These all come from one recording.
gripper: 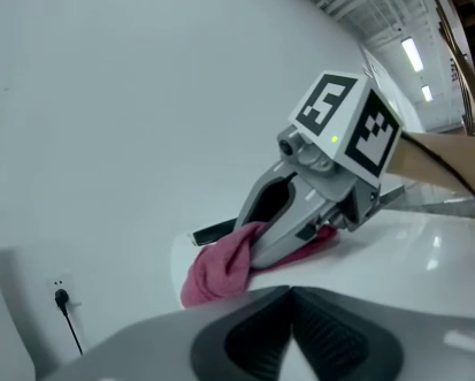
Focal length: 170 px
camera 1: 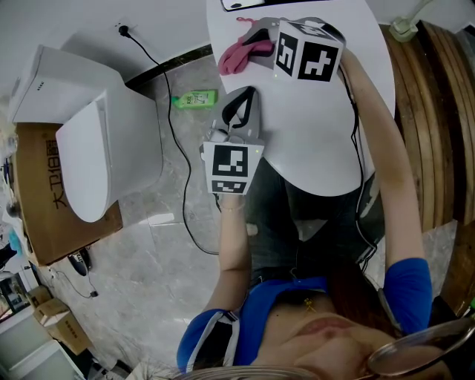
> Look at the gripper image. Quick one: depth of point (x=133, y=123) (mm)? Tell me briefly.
About 504 mm.
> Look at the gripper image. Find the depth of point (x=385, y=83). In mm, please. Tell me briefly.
Roughly 1771 mm.
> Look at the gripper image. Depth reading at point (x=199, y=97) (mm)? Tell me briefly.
Close to 604 mm.
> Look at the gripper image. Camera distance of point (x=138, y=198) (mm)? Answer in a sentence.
It's 478 mm away.
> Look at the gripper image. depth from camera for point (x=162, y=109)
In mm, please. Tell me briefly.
About 545 mm from the camera.
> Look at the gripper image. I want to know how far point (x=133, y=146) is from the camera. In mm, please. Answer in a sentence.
Its depth is about 494 mm.
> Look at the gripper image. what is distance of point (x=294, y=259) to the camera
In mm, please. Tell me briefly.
167 mm, roughly.
